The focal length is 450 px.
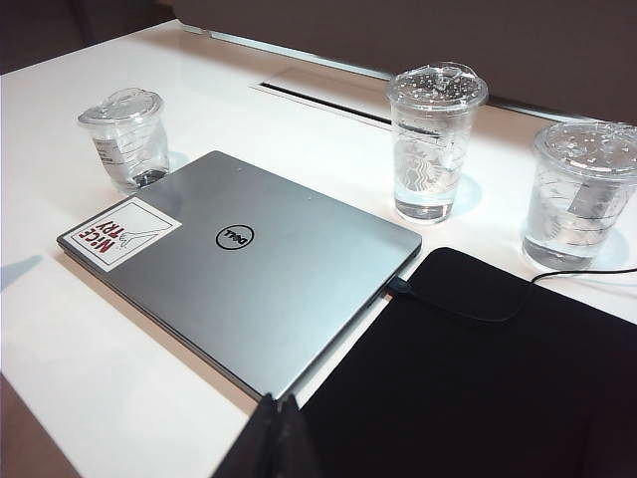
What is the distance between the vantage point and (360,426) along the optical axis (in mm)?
320

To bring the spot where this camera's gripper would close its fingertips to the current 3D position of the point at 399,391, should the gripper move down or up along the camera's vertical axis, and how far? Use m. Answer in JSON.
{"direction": "down", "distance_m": 0.079}

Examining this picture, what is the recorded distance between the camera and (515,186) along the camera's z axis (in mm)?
552

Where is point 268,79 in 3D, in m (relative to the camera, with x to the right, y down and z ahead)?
(-0.106, -0.301, 0.861)

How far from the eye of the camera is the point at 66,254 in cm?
49.3

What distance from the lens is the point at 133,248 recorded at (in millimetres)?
468

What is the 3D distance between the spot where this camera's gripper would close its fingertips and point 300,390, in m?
0.268

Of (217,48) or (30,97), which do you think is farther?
(217,48)

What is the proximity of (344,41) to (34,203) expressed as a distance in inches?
22.50

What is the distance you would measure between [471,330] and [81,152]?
59.7 cm

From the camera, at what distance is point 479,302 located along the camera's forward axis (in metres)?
0.408

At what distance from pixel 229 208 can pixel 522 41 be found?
18.44 inches

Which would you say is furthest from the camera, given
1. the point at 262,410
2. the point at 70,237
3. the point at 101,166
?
the point at 101,166

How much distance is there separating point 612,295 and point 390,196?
24.9cm

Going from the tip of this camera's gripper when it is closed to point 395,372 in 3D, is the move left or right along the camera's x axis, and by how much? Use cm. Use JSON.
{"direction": "right", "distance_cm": 6.5}

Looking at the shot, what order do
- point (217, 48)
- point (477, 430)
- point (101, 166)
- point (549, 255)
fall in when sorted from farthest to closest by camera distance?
1. point (217, 48)
2. point (101, 166)
3. point (549, 255)
4. point (477, 430)

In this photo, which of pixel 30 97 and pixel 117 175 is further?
pixel 30 97

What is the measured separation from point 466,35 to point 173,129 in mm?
469

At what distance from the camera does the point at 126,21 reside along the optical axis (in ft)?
6.407

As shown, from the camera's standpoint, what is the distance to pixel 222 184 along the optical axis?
549 mm

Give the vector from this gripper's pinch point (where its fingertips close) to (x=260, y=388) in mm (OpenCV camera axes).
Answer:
(-39, 76, 244)

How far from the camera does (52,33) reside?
169.9 cm

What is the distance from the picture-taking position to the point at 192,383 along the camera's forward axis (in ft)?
1.190

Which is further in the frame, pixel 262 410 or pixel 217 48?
pixel 217 48

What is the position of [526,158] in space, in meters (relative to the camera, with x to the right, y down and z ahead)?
(0.266, -0.104, 0.599)

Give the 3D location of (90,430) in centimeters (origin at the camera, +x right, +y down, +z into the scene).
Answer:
(-17.4, 14.3, 33.7)

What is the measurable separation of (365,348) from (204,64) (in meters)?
0.773
